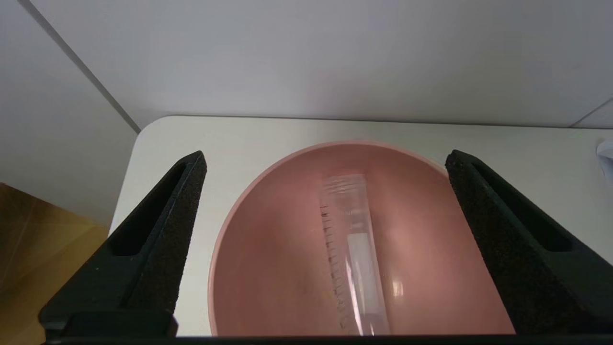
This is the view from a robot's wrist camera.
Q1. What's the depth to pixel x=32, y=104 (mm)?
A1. 266 mm.

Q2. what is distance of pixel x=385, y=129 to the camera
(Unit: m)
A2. 0.270 m.

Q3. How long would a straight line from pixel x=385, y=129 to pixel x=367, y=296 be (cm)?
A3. 14.0 cm.

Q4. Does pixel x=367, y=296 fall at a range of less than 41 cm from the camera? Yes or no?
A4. Yes.

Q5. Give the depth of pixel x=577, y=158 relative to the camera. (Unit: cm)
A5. 26.2 cm.

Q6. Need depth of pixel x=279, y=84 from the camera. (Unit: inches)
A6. 9.1 in.

